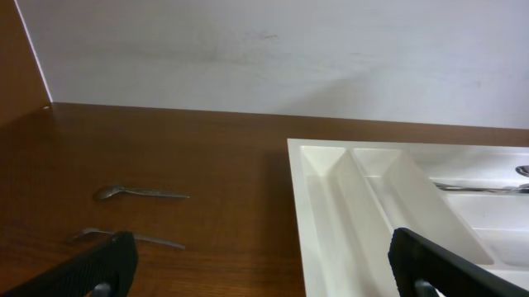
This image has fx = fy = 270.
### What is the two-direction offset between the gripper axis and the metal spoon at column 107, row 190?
Left 22.0 cm, down 14.4 cm

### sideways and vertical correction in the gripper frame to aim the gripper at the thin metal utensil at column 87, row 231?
Left 20.7 cm, down 15.0 cm

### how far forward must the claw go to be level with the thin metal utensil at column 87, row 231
16.4 cm

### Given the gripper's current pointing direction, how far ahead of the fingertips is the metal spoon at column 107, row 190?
23.7 cm

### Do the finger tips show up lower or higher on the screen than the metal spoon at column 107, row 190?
Lower

